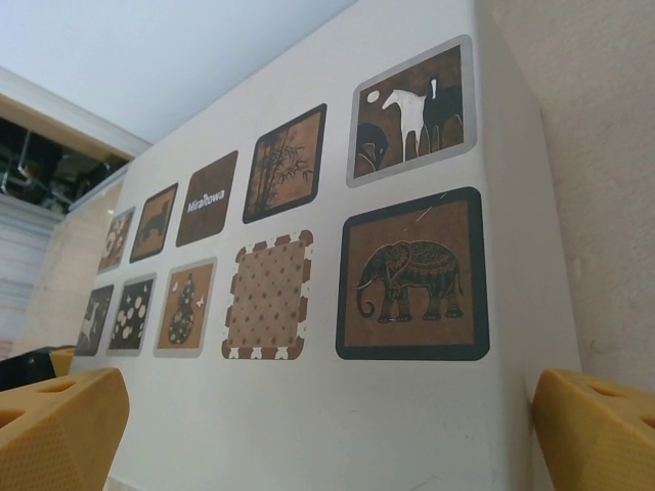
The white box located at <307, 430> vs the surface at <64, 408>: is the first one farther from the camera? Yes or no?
Yes.
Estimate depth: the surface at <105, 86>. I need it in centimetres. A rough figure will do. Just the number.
53
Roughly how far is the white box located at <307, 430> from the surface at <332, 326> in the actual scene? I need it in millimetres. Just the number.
28
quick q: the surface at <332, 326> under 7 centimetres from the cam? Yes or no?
No.
